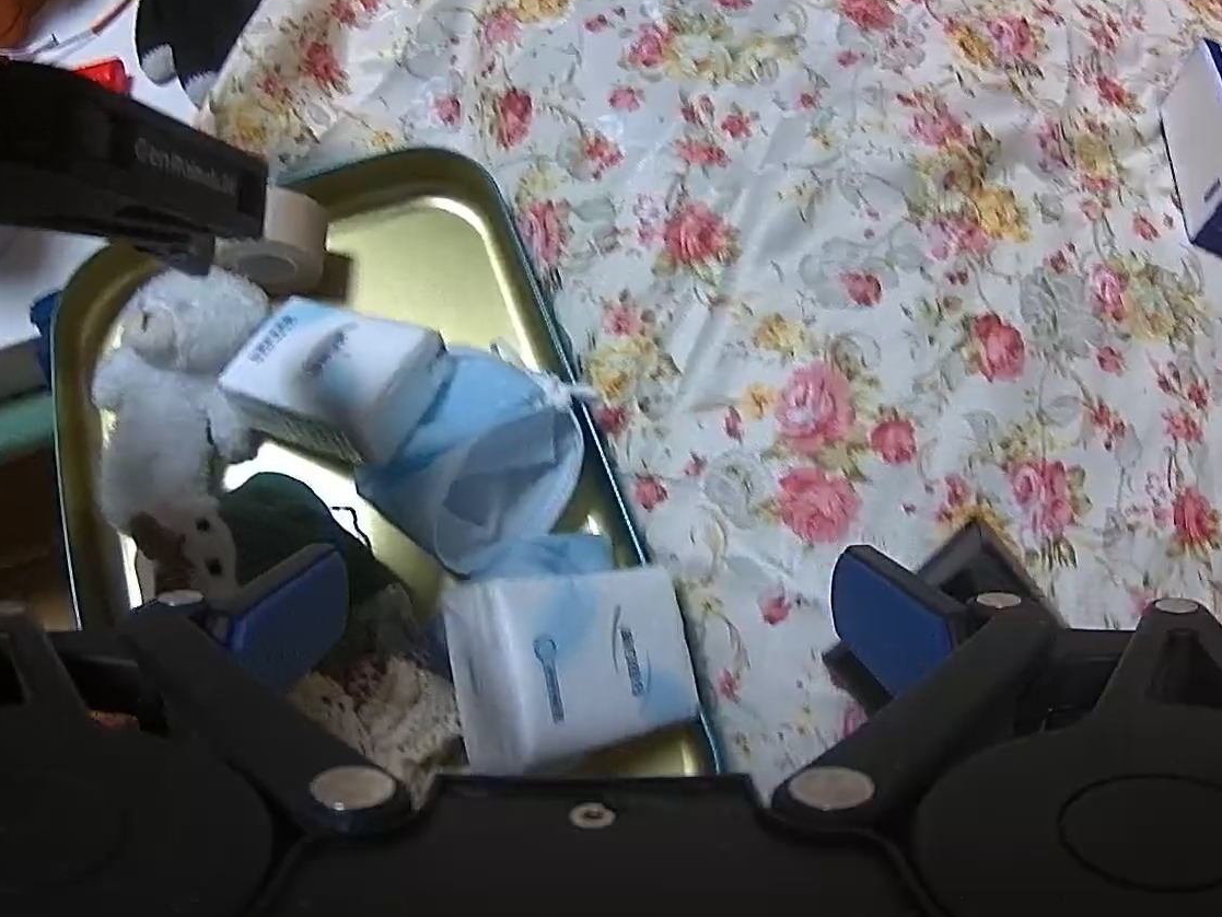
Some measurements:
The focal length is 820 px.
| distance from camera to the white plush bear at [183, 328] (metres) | 0.269 |
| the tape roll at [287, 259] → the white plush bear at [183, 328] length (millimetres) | 50 |
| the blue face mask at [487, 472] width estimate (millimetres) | 56 |
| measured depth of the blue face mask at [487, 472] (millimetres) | 253 |
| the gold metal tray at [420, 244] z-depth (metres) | 0.333 |
